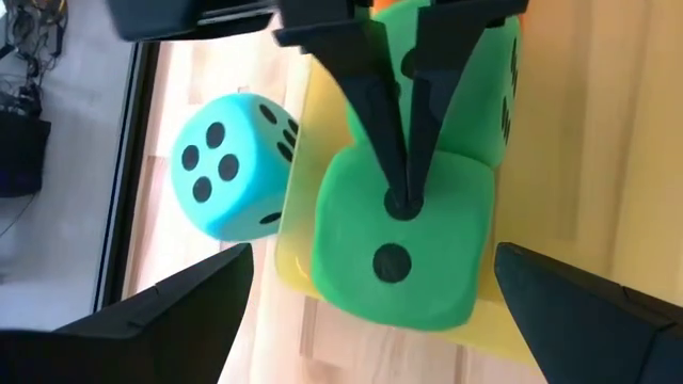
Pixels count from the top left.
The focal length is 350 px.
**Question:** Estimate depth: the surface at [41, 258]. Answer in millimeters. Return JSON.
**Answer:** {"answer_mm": 2160}

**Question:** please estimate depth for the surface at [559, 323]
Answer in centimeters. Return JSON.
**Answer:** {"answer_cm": 8.0}

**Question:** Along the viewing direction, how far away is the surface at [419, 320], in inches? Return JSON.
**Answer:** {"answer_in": 5.6}

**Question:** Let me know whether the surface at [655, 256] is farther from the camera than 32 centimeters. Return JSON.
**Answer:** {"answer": false}

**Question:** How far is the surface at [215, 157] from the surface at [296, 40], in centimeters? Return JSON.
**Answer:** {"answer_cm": 13.8}

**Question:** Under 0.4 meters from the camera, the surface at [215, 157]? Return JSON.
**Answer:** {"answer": true}

